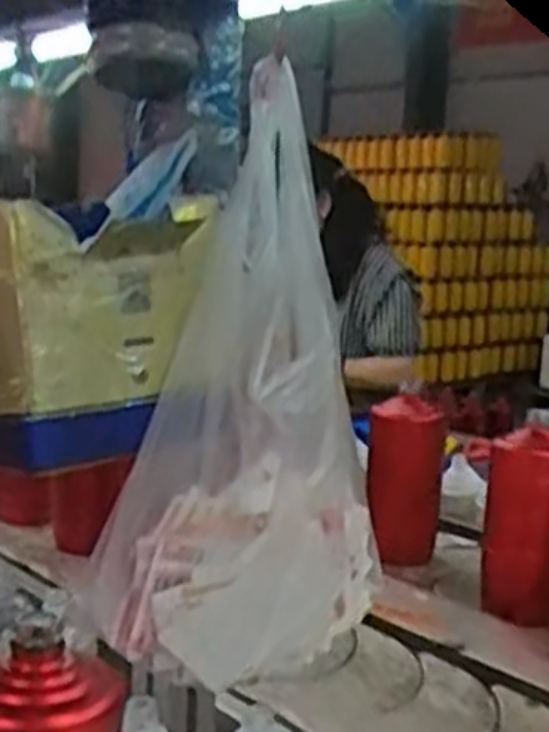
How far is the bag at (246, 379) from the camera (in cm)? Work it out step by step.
Opposite edges: (291, 64), (101, 638)
Actual size ≈ 33.9 cm
Apparent size = √((291 − 101)² + (638 − 64)²) = 605 px
Focal length ≈ 1040 px
Depth = focal length × actual size ÷ apparent size = 1040 × 33.9 ÷ 605 = 58.3 cm
